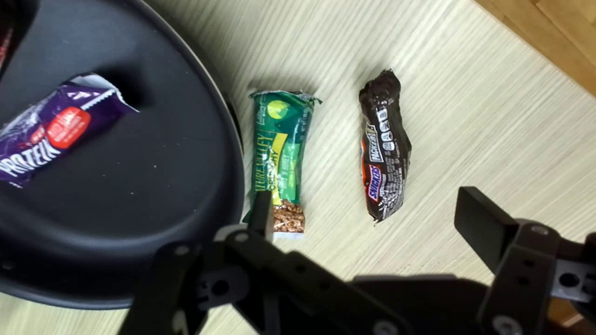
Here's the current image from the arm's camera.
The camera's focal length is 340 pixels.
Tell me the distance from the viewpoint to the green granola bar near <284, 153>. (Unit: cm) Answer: Somewhere near 25.5 centimetres.
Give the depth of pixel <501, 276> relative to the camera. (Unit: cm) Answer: Estimated at 9.0 centimetres.
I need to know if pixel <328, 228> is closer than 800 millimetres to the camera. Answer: Yes.
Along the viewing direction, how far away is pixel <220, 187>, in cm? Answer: About 29.4 centimetres.
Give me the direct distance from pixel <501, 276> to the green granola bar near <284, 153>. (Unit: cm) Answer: It comes to 18.2 centimetres.
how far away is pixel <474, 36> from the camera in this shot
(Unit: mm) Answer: Estimated at 243 millimetres.
